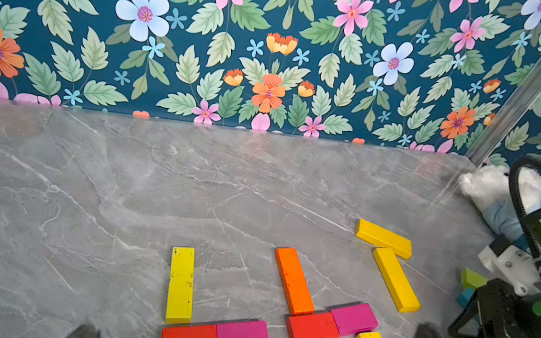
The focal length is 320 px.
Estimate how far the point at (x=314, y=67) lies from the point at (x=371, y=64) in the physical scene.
The estimated distance from the point at (x=314, y=67) to the point at (x=371, y=64) is 11.8 cm.
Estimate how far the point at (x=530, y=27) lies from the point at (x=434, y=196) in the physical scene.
The estimated distance from the point at (x=530, y=27) to the point at (x=434, y=196) is 36.5 cm.
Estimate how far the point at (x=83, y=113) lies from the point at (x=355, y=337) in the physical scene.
The estimated distance from the point at (x=83, y=113) to the point at (x=355, y=337) is 57.1 cm.
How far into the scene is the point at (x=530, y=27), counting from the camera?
From the look of it, the point at (x=530, y=27) is 64.4 cm from the camera.
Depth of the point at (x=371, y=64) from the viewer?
Along the camera's viewing axis, the point at (x=371, y=64) is 65.2 cm out.
